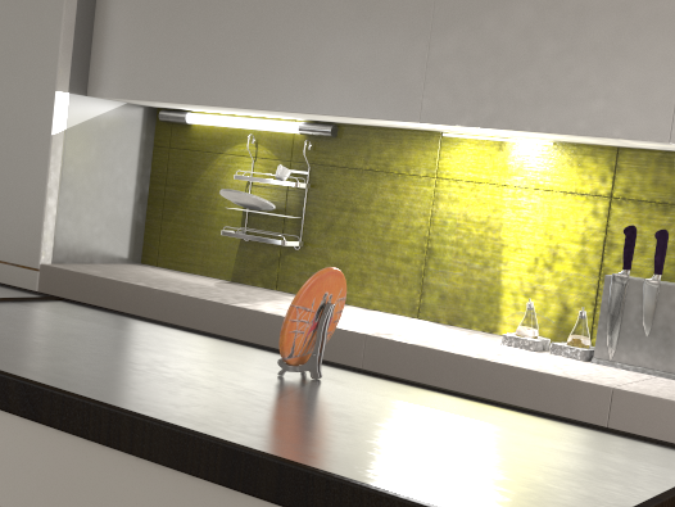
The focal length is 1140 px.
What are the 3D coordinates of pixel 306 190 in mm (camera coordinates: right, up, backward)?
(-99, 196, -3555)

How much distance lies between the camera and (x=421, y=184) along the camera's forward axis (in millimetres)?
3335

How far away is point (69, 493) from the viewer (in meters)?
1.55

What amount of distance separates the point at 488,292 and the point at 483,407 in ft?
4.47

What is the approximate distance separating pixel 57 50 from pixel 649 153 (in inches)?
71.0

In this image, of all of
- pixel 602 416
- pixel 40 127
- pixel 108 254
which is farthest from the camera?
pixel 108 254

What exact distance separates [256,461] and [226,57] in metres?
2.12

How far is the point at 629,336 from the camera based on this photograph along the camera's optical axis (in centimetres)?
284

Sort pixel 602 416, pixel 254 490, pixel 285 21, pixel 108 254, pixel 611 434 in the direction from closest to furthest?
1. pixel 254 490
2. pixel 611 434
3. pixel 602 416
4. pixel 285 21
5. pixel 108 254

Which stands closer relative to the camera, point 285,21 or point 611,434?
point 611,434

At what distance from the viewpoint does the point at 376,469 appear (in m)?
1.39

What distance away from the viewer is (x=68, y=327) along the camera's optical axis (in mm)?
2134

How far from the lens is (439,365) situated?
277cm

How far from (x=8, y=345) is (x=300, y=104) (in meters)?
1.48

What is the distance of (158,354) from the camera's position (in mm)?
1971

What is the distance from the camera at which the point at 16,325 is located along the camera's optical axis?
209 centimetres

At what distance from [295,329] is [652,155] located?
1.44 metres

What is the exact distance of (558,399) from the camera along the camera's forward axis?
260 cm

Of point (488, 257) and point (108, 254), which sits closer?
point (488, 257)

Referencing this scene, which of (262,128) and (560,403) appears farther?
(262,128)

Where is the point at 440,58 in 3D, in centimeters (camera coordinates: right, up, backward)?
(26, 50, -292)

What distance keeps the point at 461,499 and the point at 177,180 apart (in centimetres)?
270

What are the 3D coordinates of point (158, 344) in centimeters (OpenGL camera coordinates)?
(-33, -17, -208)
